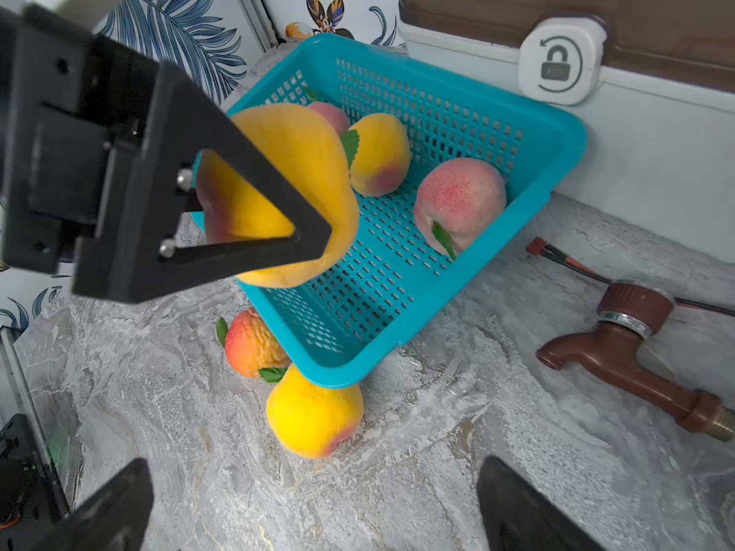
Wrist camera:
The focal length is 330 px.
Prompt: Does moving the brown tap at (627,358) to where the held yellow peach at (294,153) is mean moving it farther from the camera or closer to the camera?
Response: closer

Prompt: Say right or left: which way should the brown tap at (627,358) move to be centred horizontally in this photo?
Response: left

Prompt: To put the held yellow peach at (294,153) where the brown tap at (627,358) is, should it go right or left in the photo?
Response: right

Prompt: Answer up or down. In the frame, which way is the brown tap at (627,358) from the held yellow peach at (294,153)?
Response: down

